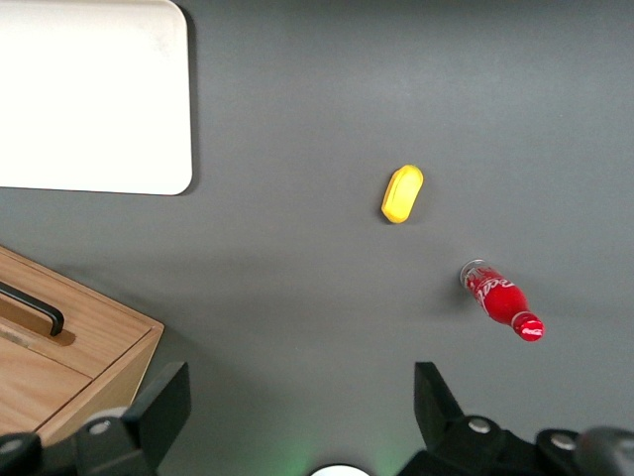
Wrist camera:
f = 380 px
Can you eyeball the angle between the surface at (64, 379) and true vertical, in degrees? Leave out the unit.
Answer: 2
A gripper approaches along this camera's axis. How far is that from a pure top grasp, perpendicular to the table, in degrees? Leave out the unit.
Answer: 13
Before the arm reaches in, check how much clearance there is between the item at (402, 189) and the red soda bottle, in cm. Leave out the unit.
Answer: 12.6
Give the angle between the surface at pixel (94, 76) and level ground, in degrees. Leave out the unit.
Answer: 0
